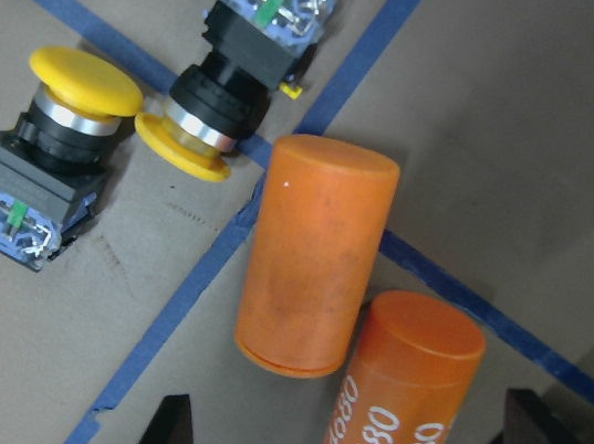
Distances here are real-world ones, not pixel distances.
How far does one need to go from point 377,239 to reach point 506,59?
0.275 feet

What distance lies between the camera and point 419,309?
20.5 cm

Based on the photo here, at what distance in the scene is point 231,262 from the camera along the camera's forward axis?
223mm

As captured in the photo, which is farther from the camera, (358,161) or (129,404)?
(129,404)

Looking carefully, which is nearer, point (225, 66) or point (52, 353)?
point (225, 66)

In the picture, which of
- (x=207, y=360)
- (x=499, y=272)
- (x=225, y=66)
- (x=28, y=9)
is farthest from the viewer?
(x=207, y=360)

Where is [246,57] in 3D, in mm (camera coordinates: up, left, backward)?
(53, 16, -167)

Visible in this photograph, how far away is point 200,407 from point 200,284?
0.216 feet

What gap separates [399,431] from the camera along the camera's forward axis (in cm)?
19.0

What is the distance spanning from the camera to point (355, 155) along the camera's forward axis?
0.582ft

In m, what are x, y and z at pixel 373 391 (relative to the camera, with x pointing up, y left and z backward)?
(-0.063, -0.029, -0.191)

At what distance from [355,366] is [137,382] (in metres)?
0.11

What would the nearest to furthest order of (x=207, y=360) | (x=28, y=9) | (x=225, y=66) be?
1. (x=225, y=66)
2. (x=28, y=9)
3. (x=207, y=360)

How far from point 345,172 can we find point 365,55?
5.7 cm

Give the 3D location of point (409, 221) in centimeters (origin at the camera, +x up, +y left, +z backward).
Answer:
(0.0, -4.7, -21.3)

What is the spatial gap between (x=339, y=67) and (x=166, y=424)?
13.7 cm

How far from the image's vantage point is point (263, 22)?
0.16m

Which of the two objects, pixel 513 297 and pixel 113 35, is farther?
pixel 513 297

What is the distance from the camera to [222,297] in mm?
229

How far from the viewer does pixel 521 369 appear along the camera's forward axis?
0.760 feet

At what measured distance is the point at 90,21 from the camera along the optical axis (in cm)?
19.4

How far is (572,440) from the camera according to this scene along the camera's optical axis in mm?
115

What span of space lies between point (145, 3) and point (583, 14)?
0.16 metres
